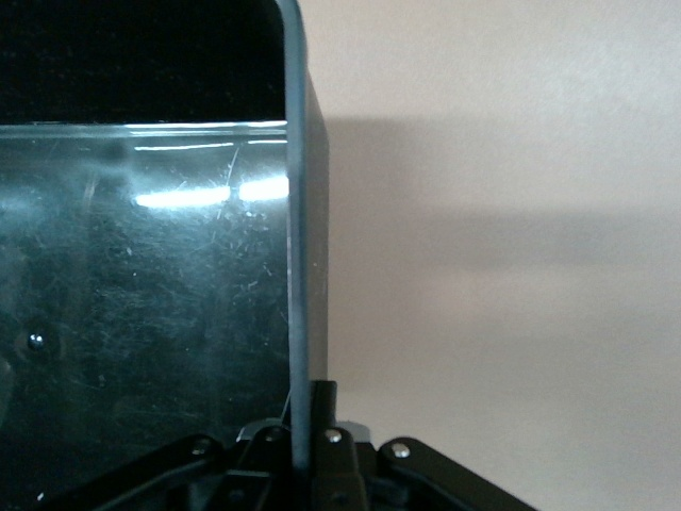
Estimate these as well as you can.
From the viewpoint of this photo, point column 574, row 400 is 24 centimetres away.
As for point column 321, row 291 and point column 151, row 352, the farther away is point column 151, row 352.
The z-distance from the camera to point column 37, row 494 is 22 centimetres.
Point column 394, row 178 lies at a distance from point column 375, row 331 of about 9 centimetres.
